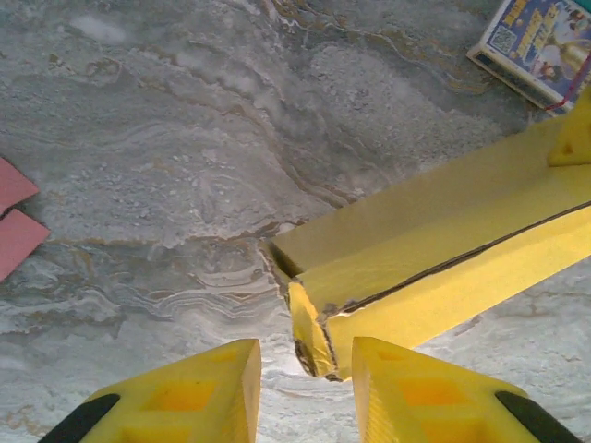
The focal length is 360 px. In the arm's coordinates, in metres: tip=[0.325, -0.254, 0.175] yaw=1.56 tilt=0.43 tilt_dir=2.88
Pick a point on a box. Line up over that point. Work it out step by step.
Box: pixel (534, 46)
Going straight down, the gripper lands at: (278, 267)
Gap right in the picture ~ 0.166 m
Gap up in the picture ~ 0.147 m
Picture right, in the arm's axes = (cos(yaw), sin(yaw)) = (cos(1.56), sin(1.56)) = (0.011, 1.000)
Picture up, in the arm's axes = (-sin(yaw), cos(yaw)) = (-1.000, 0.011)
Move = gap right * picture right + gap up * picture up = 0.166 * (0.011, 1.000) + 0.147 * (-1.000, 0.011) = (-0.145, 0.168) m
Goal = tip + move = (0.325, -0.254) + (-0.145, 0.168) = (0.180, -0.086) m
Length of the move = sqrt((-0.145)**2 + 0.168**2) = 0.222 m
Already lined up (within 0.02 m)? 0.222 >= 0.02, so no
